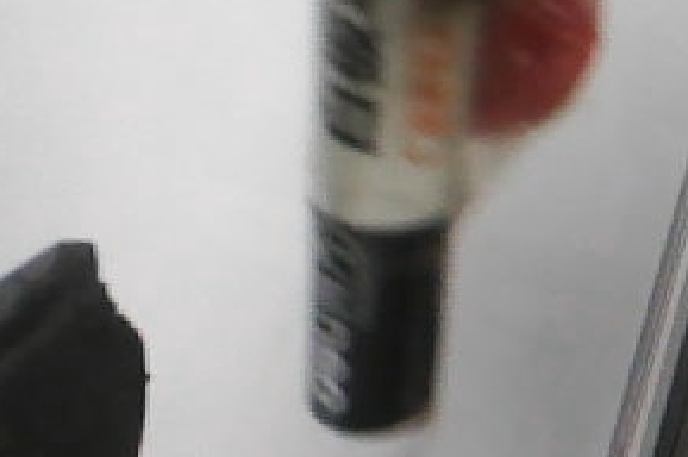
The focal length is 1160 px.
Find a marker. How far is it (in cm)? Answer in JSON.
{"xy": [396, 41], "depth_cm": 9.9}
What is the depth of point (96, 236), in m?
0.310
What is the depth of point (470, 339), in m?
0.368
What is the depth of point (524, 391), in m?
0.378
